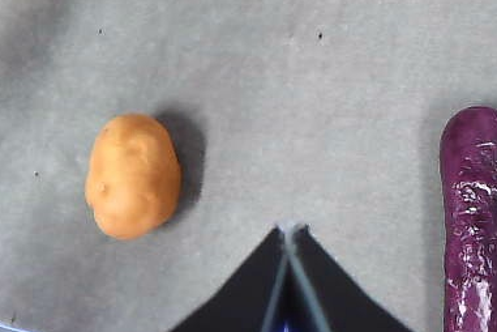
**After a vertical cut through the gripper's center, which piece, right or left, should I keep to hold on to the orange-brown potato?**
left

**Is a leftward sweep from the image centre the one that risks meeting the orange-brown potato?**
yes

